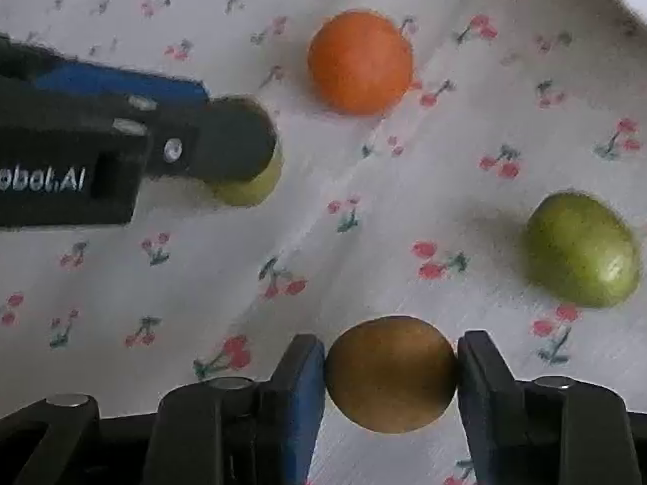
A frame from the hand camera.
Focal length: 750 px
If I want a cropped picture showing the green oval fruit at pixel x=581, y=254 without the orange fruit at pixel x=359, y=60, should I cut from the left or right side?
left
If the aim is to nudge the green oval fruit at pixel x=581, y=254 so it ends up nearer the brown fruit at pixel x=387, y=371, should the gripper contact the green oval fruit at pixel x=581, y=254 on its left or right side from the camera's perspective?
right
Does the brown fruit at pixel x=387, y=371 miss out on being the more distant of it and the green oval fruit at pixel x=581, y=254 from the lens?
yes
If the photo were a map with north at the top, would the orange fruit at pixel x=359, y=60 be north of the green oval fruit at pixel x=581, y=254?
yes
